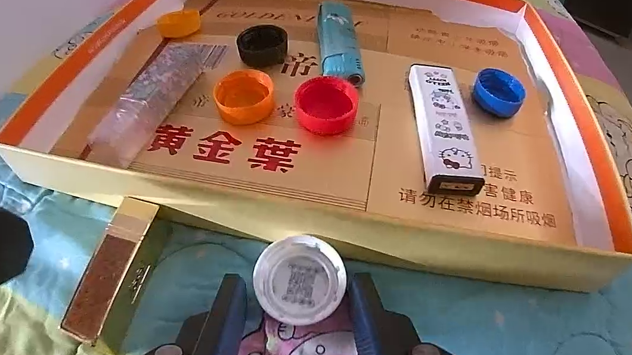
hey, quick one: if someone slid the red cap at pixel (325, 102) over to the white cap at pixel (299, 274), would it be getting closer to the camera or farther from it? closer
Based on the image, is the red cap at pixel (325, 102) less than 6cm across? yep
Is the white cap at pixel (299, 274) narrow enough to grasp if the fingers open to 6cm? yep
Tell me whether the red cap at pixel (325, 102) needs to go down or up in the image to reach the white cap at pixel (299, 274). down
